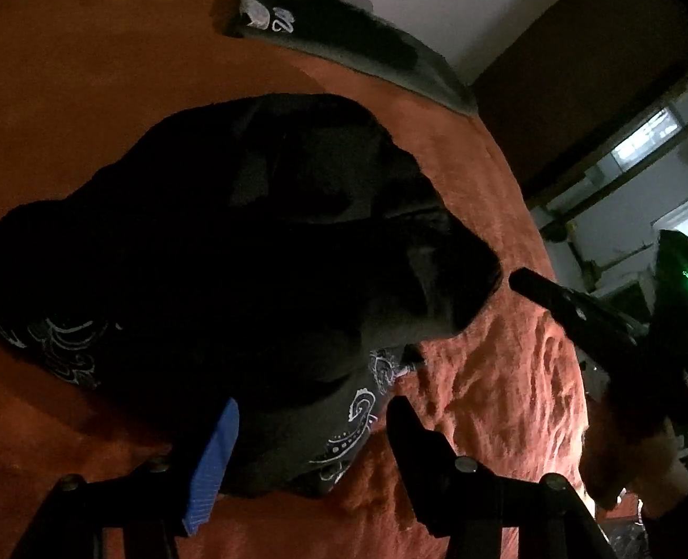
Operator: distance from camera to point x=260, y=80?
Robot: Estimated at 31.0 cm.
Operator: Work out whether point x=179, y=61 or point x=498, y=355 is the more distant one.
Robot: Point x=498, y=355 sits farther back.
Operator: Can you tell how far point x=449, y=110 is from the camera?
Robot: About 57.1 cm from the camera.
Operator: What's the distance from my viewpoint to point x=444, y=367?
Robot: 30.8 cm.
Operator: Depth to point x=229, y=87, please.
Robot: It's about 28.1 cm away.
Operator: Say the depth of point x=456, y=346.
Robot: I'd say 32.7 cm.
